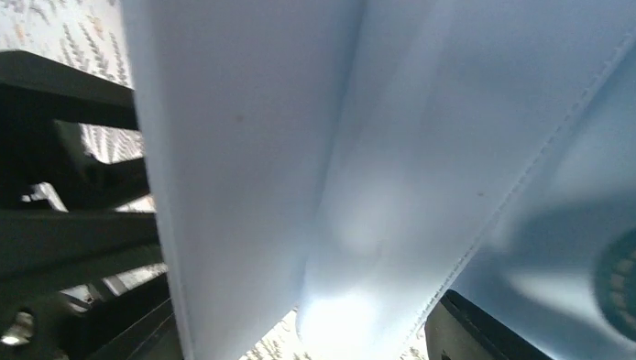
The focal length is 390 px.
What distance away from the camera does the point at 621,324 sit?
0.261 ft

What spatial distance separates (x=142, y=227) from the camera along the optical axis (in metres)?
0.096

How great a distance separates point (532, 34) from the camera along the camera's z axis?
0.060 metres

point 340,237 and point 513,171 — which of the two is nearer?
point 513,171

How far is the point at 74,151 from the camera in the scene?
13.7 centimetres

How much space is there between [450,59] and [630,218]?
4.4cm

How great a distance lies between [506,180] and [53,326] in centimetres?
11.8

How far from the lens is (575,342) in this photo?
0.285 ft

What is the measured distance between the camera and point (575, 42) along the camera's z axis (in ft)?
0.191

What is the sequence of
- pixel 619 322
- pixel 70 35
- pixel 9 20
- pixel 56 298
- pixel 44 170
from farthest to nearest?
1. pixel 9 20
2. pixel 70 35
3. pixel 44 170
4. pixel 56 298
5. pixel 619 322

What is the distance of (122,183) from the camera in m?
0.151

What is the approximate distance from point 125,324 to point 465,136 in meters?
0.103

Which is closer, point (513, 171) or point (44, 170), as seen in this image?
point (513, 171)

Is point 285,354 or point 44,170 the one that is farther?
point 285,354

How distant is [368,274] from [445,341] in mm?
24

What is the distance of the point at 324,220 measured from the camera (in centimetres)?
10.1

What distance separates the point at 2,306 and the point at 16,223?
0.017 meters

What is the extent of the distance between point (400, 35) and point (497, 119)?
2.3cm

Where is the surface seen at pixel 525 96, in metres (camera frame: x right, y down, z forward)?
(0.034, -0.014, 0.064)

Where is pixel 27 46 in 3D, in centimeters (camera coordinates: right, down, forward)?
(-24.7, -11.3, 32.4)

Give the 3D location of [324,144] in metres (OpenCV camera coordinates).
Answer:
(0.001, -0.008, 0.088)

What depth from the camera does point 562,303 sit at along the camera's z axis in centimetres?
8.6

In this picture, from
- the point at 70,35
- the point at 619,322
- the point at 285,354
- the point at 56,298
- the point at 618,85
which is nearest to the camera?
the point at 618,85
